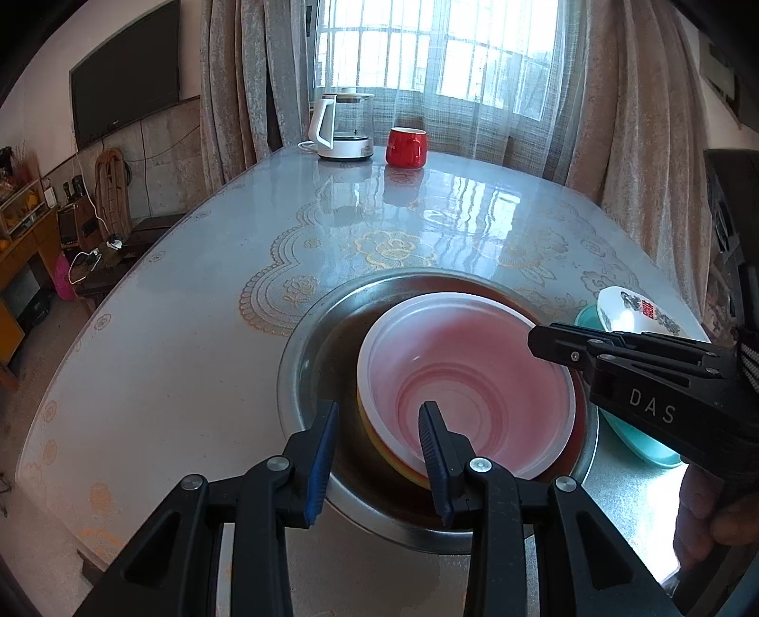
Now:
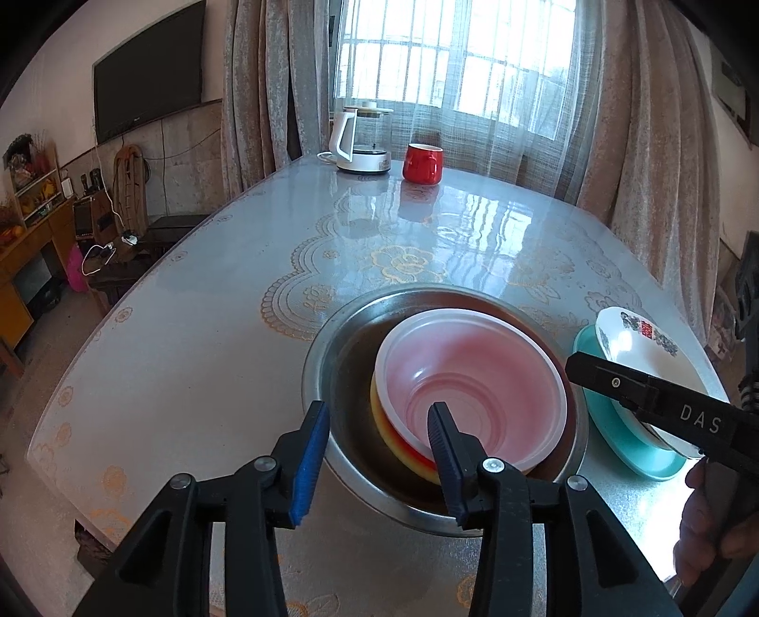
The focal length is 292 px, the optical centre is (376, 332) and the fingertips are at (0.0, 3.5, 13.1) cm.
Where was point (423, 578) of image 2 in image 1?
[421, 595]
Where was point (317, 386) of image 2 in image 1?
[294, 388]
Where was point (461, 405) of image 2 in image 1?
[458, 399]
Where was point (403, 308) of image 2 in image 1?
[389, 295]
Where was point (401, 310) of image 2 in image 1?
[387, 298]
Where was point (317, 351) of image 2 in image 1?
[293, 348]
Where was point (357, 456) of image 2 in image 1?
[345, 468]
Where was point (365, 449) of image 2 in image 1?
[355, 456]
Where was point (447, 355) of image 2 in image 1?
[439, 343]
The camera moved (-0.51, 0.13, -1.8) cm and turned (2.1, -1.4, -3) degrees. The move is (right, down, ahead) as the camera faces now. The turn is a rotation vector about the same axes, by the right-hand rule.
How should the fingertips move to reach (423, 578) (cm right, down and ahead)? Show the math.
In image 1: (421, 595)
Lens distortion: too large to triangulate
Depth ≈ 12.0 cm
Right of the camera ≈ 2.6 cm
Down from the camera ≈ 14.0 cm
From the fingertips = (right, down, depth) - fingertips = (2.6, 14.0, 12.0) - (0.0, 3.5, 13.1) = (2.6, 10.5, -1.1) cm
If I closed now, would that point be between the fingertips? no
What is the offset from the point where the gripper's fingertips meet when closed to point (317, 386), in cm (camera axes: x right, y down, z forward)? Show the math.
In image 1: (294, 388)
Lens distortion: small
With the camera's turn undone = (294, 388) rotated by (-2.1, 1.4, 3) degrees = (298, 395)
Shift in x = 298 - 317 = -19 px
Pixels from centre = 298 - 376 = -78 px
Depth = (focal length × move right - pixels from centre × move ahead) / shift = (292 × (-0.51) - (-78) × (-1.8)) / (-19) = (-148.92 - 140.4) / (-19) = -289.32 / (-19) = 15.2 cm
Right of the camera ≈ -3.2 cm
Down from the camera ≈ 2.9 cm
From the fingertips = (right, down, depth) - fingertips = (-3.2, 2.9, 15.2) - (0.0, 3.5, 13.1) = (-3.2, -0.6, 2.1) cm
If I closed now, would that point be between the fingertips? no
